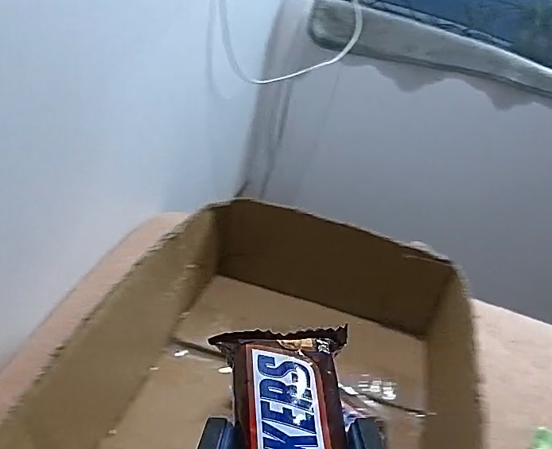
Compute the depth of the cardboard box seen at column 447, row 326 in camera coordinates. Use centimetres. It's 28.1 cm away.
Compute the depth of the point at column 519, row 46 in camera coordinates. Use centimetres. It's 111.6 cm away.
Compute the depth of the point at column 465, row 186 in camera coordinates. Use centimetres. It's 75.9 cm away.
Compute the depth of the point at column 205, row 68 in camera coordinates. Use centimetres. It's 49.0 cm away.
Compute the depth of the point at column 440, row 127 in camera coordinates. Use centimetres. It's 73.2 cm away.
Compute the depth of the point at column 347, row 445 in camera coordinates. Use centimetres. It's 10.6 cm away.
